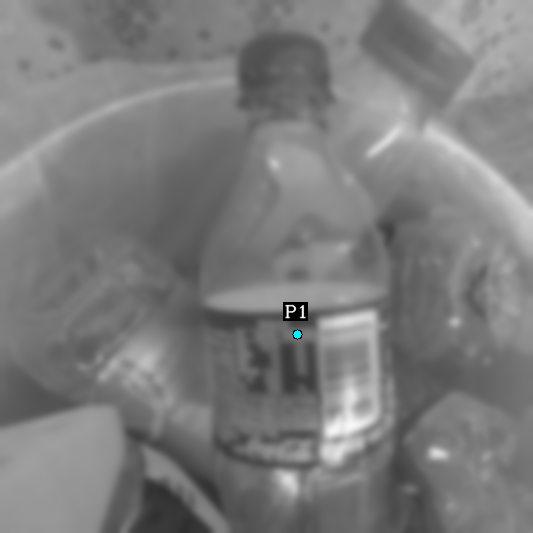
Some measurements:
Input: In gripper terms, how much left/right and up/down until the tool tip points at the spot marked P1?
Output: Left: 6 mm and up: 5 mm
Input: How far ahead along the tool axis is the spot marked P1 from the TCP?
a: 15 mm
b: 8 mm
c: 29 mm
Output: c
